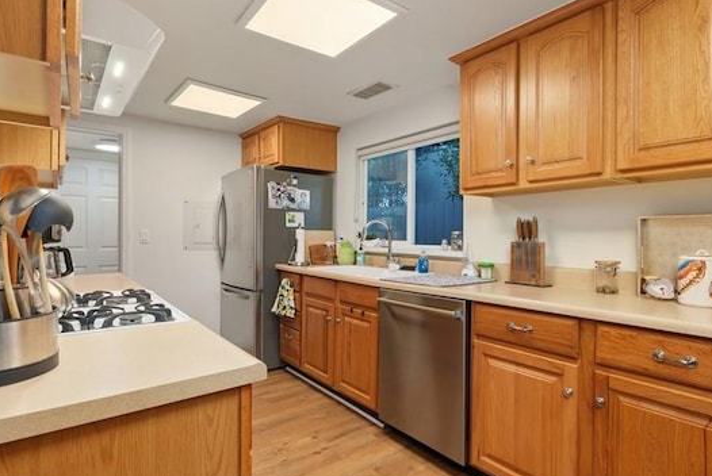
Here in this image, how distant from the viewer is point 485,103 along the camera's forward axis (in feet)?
7.01

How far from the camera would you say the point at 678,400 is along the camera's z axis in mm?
1233

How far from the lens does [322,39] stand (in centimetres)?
208

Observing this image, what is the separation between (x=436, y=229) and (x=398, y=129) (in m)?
0.88

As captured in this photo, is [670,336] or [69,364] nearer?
[69,364]

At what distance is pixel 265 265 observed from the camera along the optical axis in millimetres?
3293

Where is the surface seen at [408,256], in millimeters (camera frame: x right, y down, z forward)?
(406, 146, 3097)

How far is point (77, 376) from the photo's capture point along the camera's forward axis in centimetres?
70

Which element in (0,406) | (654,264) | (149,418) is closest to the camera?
(0,406)

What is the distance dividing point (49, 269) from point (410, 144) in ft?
8.12

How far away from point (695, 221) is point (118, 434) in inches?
83.0

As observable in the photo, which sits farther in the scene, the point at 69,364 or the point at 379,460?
the point at 379,460

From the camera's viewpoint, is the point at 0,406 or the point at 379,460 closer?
the point at 0,406

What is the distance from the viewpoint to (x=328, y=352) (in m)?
2.73

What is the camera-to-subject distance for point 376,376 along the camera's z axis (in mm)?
2328

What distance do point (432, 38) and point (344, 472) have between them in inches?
87.6

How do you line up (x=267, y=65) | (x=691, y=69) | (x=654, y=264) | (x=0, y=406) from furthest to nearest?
(x=267, y=65) > (x=654, y=264) > (x=691, y=69) > (x=0, y=406)

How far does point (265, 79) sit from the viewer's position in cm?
259

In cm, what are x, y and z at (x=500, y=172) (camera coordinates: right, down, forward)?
(75, -34, 207)

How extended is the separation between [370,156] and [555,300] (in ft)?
7.40

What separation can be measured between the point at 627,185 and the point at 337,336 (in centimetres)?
184

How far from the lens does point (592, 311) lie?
1.41m

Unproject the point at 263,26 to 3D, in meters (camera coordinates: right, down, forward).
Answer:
(-0.46, -1.05, 1.93)
